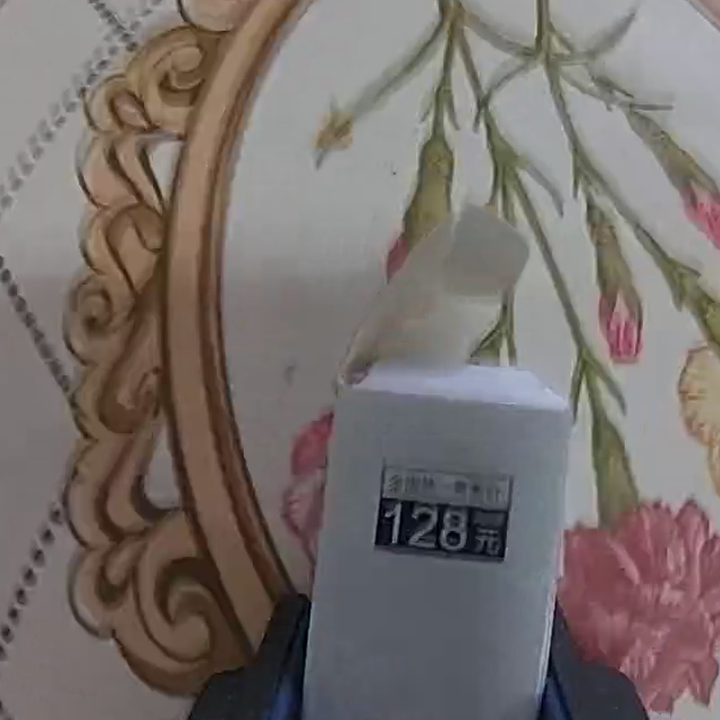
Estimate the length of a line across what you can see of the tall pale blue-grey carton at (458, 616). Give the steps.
Physical size ≈ 3.4 cm
Endpoints: (312, 600), (552, 627)
Apparent size = sqrt((552 - 312)^2 + (627 - 600)^2) = 242 px
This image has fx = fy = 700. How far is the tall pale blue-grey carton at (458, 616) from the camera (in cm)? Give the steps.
Depth = focal length * physical size / apparent size = 700 * 3.4 / 242 = 9.8 cm
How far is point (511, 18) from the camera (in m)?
0.15
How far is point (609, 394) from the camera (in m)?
0.14
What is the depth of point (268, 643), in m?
0.10
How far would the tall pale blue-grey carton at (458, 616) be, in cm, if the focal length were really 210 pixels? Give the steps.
Depth = focal length * physical size / apparent size = 210 * 3.4 / 242 = 3.0 cm
